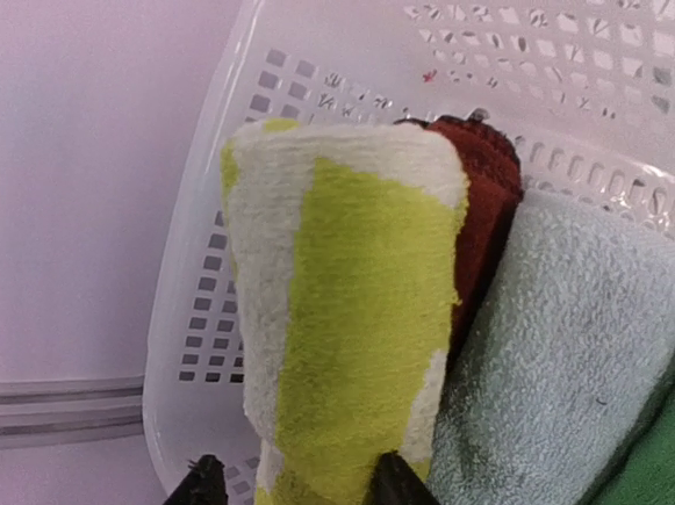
> Look at the white basket at x=571, y=76: is the yellow-green patterned towel at x=345, y=214 to its left or its right in the photo? Format: JSON
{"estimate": "left"}
> After the gripper moves 2.6 cm in its pointing direction, are the fingertips beyond the point level with the white basket at x=571, y=76? Format: JSON
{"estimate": false}
> The white basket at x=571, y=76 doesn't move. Which direction in the frame, up or down, does the yellow-green patterned towel at x=345, y=214 have to travel to reach it? Format: JSON
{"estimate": "up"}
